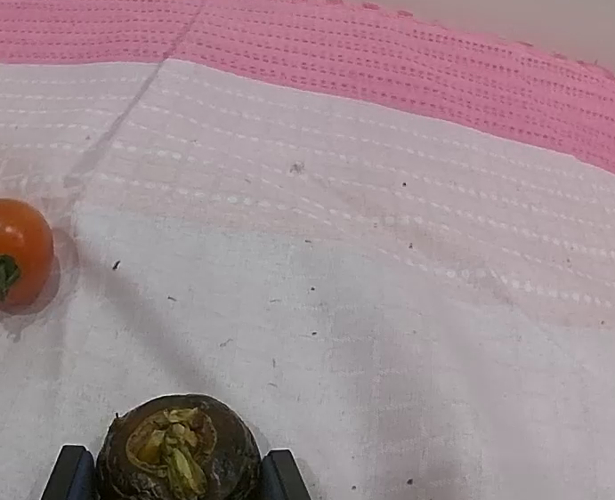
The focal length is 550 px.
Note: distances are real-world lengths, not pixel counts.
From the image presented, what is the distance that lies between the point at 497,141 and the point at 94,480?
252 millimetres

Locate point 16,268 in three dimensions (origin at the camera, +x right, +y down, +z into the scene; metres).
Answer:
(-0.076, 0.004, 0.130)

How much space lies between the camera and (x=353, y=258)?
0.602ft

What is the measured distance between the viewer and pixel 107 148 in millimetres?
203

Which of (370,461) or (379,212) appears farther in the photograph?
(379,212)

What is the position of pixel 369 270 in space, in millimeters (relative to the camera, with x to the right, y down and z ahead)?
(21, 6, 181)

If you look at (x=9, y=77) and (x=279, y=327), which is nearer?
(x=279, y=327)

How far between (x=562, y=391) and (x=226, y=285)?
11.3cm

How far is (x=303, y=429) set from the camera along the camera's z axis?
13.4cm

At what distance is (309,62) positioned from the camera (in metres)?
0.30

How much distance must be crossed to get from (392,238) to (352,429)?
0.263 feet

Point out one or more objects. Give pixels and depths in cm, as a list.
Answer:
- red tomato (4, 252): 12.9 cm

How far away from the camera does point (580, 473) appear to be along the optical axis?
14.0 cm

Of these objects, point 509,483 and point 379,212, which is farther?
point 379,212

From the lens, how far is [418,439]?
0.14 m

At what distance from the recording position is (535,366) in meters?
0.17

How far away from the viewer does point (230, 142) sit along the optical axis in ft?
0.73

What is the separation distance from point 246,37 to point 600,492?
289 mm
